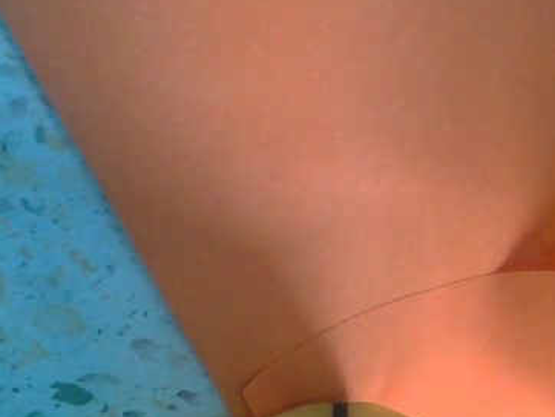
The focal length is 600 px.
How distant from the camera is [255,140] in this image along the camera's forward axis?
74 millimetres

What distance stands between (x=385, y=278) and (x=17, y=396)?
0.165ft

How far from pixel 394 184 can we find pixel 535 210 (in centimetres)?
2.5

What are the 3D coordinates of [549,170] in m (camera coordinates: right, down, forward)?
(0.041, -0.006, 0.087)

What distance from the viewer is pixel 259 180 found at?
0.08 metres

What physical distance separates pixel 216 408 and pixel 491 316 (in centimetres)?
4.5

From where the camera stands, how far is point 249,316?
0.08 m

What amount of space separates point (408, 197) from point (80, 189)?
0.139ft

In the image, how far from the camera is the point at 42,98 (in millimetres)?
67

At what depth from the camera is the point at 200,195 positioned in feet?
0.24

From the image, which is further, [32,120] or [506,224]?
[506,224]

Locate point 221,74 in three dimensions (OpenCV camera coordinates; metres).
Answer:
(-0.006, -0.016, 0.071)

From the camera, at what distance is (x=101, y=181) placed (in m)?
0.07

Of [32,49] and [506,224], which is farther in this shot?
[506,224]

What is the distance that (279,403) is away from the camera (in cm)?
8.7

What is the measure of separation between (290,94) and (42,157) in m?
0.03

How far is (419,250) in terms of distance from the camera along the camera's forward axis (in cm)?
8.5

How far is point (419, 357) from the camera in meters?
0.09

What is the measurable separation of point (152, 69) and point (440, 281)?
0.166 ft

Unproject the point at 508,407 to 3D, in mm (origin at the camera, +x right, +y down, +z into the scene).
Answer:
(40, 34, 99)
